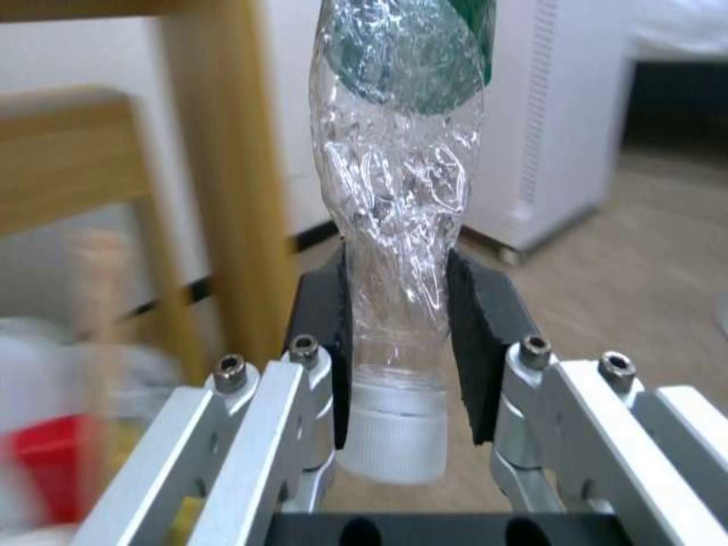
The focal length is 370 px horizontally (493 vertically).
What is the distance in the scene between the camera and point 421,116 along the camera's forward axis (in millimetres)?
122

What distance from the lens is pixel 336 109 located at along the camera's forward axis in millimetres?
123

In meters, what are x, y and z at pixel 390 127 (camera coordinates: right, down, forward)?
(0.009, -0.036, 0.122)

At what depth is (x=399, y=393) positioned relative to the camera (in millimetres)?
113

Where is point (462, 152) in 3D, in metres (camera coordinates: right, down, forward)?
(0.034, -0.031, 0.126)

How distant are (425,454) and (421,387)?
0.62 inches

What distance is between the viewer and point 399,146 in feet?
0.40

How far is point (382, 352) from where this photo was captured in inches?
4.63

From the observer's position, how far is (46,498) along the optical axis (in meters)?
0.23

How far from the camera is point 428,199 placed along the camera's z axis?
0.12 m

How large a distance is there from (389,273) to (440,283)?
1.7 cm

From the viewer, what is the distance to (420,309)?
119 mm

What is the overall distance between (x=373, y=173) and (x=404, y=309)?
0.04m

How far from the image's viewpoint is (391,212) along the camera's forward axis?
0.396 ft

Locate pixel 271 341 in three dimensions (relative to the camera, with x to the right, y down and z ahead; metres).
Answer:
(-0.143, 0.079, 0.570)
